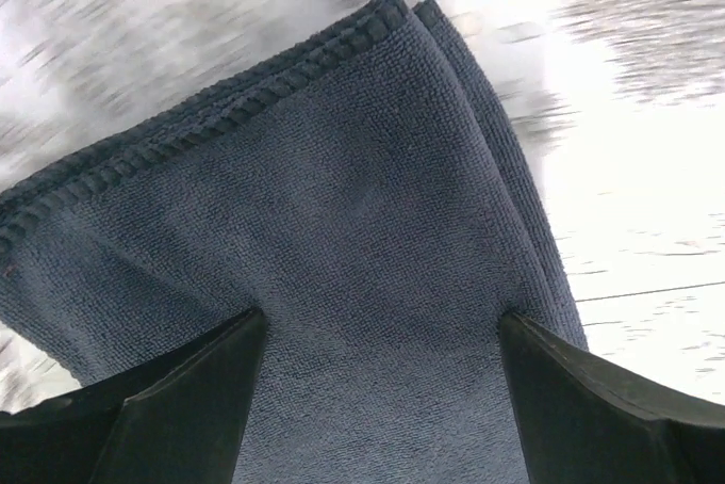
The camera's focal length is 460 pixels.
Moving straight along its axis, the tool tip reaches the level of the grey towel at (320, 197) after 0.017 m.
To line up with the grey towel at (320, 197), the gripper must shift left.
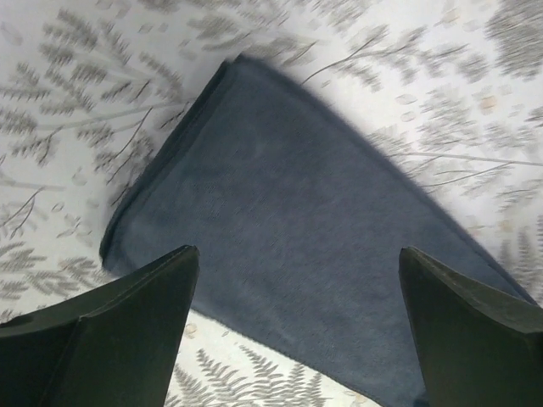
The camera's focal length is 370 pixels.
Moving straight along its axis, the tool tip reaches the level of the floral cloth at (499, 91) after 0.149 m.
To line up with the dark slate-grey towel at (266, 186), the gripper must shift left.
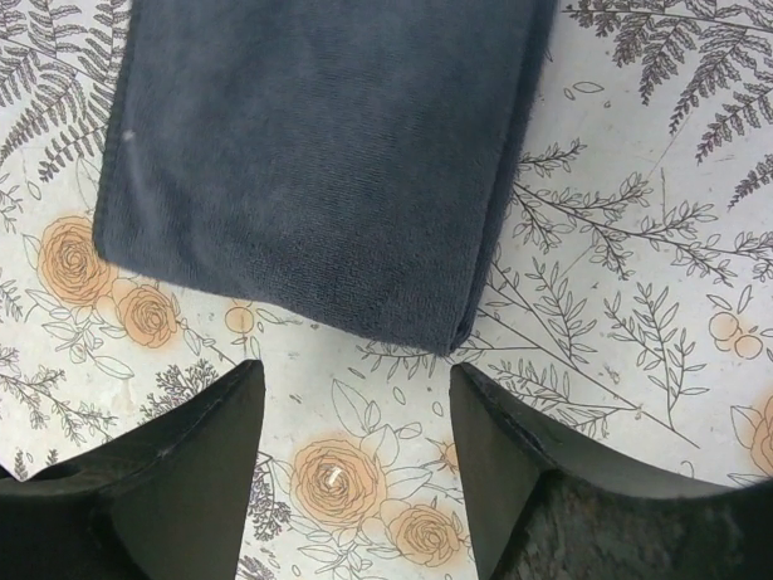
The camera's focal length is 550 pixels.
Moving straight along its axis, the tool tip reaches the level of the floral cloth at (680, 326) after 0.033 m.
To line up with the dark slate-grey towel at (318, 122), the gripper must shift left.
